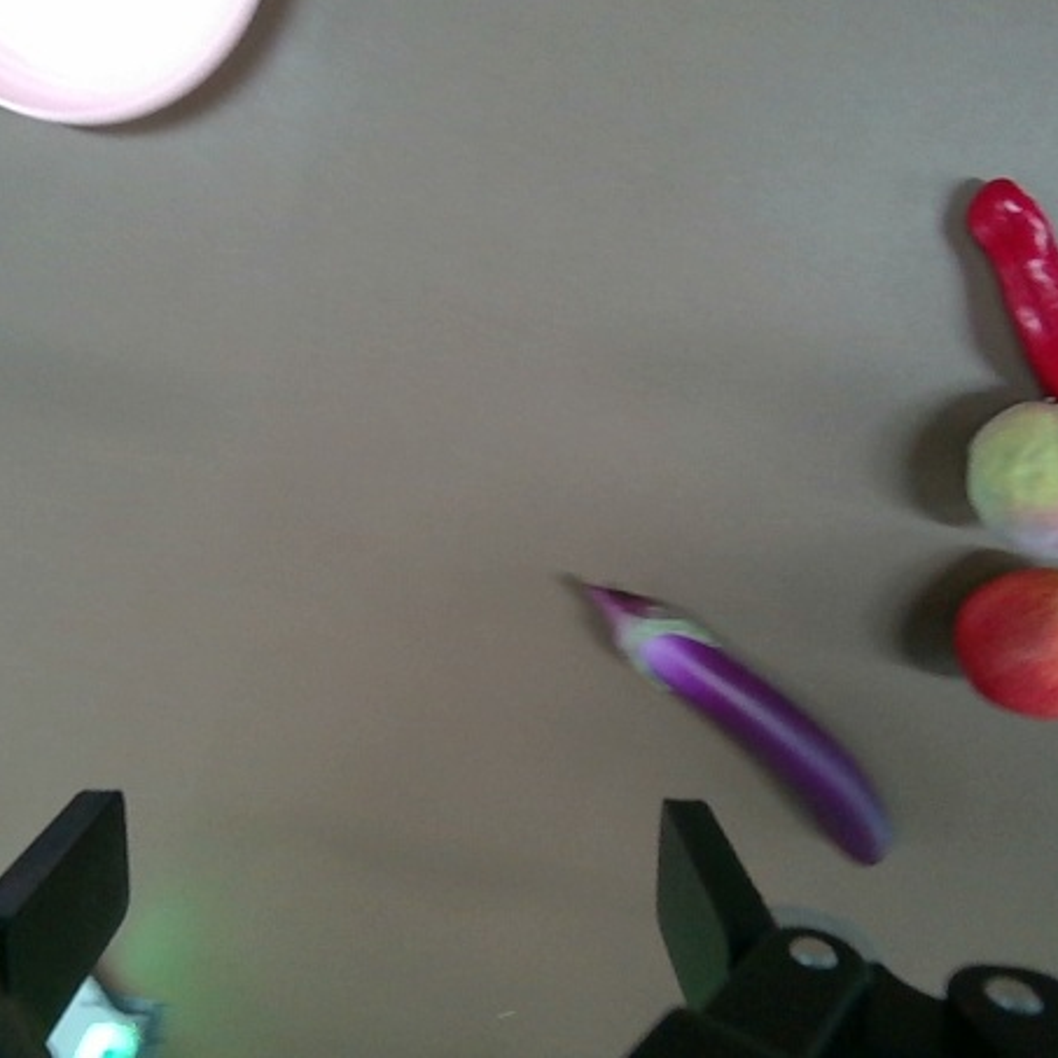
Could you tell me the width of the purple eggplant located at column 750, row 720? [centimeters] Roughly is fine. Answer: 4 centimeters
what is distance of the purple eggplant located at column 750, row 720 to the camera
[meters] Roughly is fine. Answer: 0.50 meters
